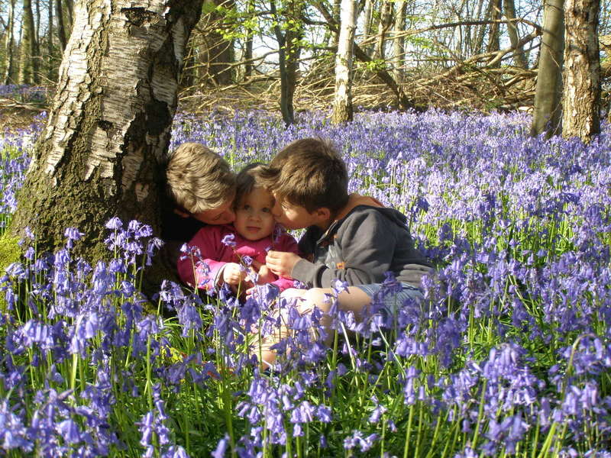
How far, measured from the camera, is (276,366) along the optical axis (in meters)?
1.94

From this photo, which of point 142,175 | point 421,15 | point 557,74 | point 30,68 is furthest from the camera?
point 30,68

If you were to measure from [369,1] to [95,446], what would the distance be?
14.8 metres

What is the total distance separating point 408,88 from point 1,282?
48.9ft

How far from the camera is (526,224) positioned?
3.89m

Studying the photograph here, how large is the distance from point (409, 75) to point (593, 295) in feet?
53.7

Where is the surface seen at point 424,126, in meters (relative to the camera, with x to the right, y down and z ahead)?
(2.07, -1.79, 10.26)

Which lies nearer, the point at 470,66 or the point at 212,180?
the point at 212,180

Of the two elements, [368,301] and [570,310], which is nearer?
[570,310]

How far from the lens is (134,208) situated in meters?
3.18

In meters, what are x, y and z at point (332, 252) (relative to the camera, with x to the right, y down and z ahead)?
(0.15, 0.13, 3.19)

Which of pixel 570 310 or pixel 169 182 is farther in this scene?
pixel 169 182

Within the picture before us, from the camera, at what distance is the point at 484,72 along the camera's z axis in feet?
49.0

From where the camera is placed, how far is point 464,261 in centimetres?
295

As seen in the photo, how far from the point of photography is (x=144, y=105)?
3.12 meters

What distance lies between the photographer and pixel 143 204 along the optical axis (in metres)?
3.24

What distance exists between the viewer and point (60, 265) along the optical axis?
221 cm

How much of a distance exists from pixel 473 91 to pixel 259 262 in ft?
44.4

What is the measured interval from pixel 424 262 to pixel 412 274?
6.9 inches

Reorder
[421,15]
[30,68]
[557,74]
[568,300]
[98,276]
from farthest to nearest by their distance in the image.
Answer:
[30,68], [421,15], [557,74], [568,300], [98,276]

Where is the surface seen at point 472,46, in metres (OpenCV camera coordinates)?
(7.78, -8.49, 27.44)

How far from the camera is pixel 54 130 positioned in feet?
9.99

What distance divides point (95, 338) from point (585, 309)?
1866mm
